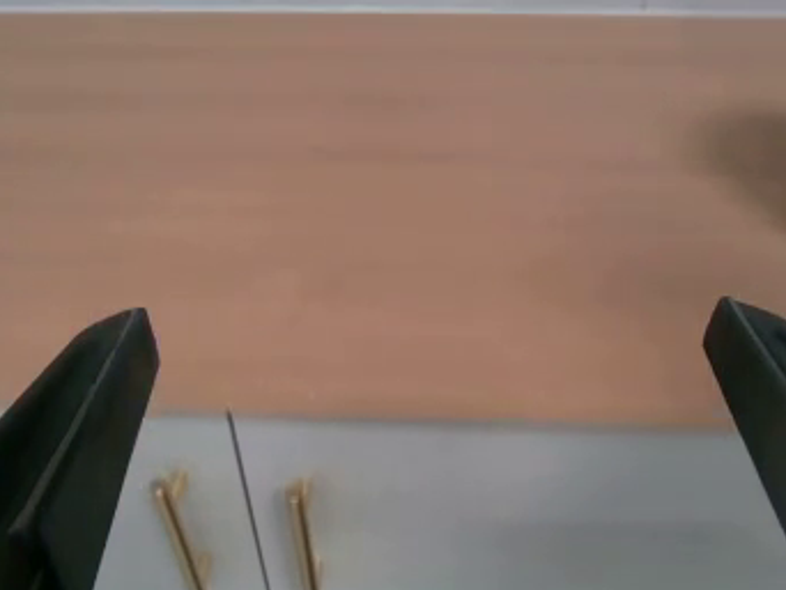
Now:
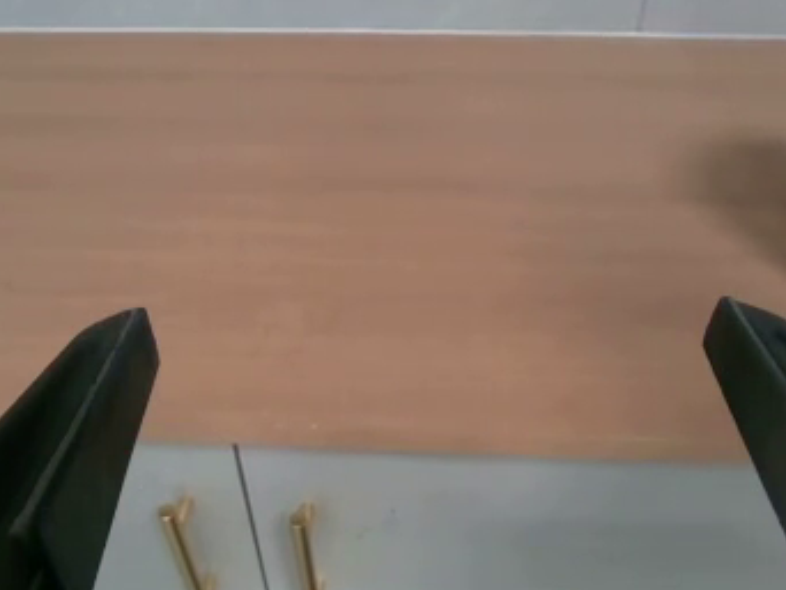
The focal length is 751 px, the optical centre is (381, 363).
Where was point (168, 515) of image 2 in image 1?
[161, 489]
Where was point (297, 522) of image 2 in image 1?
[294, 496]
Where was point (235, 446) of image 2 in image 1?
[229, 415]
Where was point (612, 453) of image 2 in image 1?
[621, 421]
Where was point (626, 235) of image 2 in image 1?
[633, 206]
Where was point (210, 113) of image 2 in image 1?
[208, 89]
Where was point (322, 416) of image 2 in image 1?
[321, 384]
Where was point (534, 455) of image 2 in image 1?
[540, 424]
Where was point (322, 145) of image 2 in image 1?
[322, 120]
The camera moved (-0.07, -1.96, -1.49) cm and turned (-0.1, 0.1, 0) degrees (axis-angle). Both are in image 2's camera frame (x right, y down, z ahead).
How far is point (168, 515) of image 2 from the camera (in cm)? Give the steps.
Match in image 1: (161, 489)
Lens distortion: small
Without the rotation = (161, 489) rotated by (0.1, -0.1, 0) degrees = (160, 488)
Parallax in y = 488 - 515 = -27 px
Pixels from centre = 488 - 363 = 125 px
Depth = (focal length * move down - pixels from centre * move ahead) / parallax = (751 * (-1.96) - 125 * (-1.49)) / (-27) = (-1471.96 - (-186.25)) / (-27) = -1285.71 / (-27) = 47.6 cm
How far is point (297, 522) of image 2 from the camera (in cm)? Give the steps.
Match in image 1: (294, 496)
Lens distortion: small
Without the rotation = (294, 496) rotated by (0.1, -0.1, 0) degrees = (293, 495)
Parallax in y = 495 - 522 = -27 px
Pixels from centre = 495 - 363 = 132 px
Depth = (focal length * move down - pixels from centre * move ahead) / parallax = (751 * (-1.96) - 132 * (-1.49)) / (-27) = (-1471.96 - (-196.68)) / (-27) = -1275.28 / (-27) = 47.2 cm
